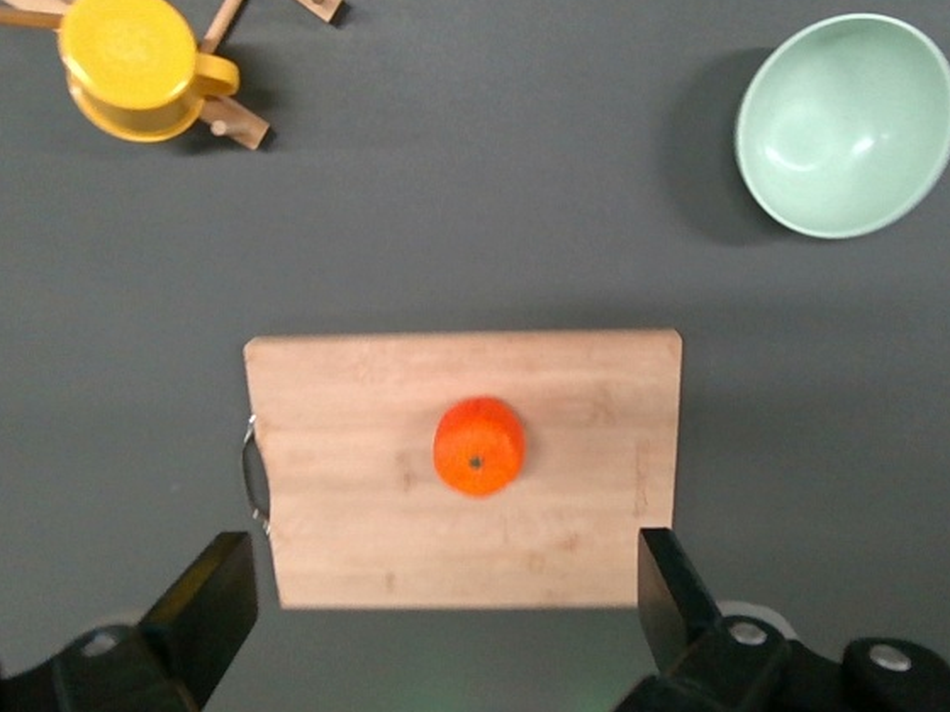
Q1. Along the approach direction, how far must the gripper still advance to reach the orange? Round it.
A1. Approximately 29 centimeters.

